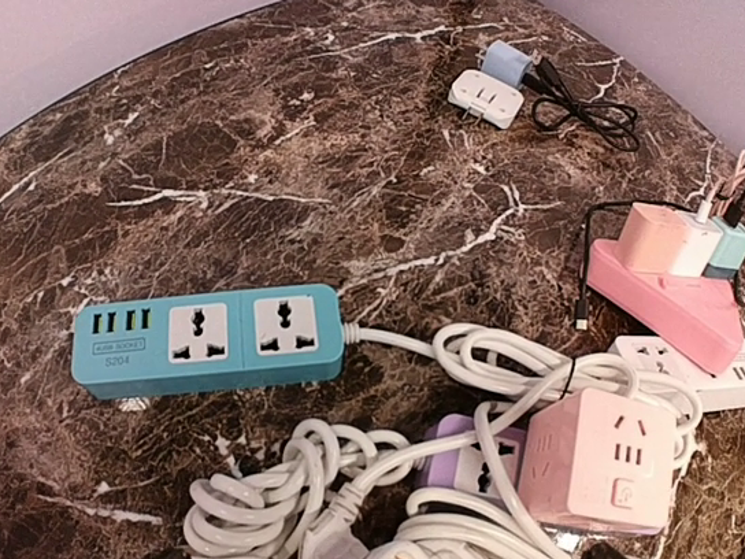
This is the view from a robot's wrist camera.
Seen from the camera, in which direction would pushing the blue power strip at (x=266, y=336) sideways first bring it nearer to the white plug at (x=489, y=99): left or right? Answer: right
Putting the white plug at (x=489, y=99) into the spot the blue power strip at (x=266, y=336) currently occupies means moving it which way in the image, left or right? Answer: left
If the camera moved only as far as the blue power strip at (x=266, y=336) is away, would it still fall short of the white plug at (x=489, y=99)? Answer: yes
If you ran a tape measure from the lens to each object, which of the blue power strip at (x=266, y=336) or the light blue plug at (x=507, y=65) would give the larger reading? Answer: the light blue plug
